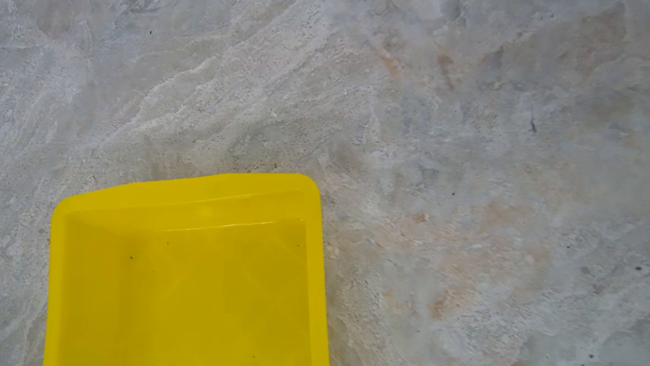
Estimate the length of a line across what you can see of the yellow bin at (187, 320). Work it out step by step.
Physical span ≈ 17.5 cm
Edges: (44, 362), (328, 362)
Span in the image = 328 - 44 = 284 px
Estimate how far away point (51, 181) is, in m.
0.35
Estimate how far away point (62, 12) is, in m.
0.39
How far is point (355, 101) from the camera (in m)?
0.31
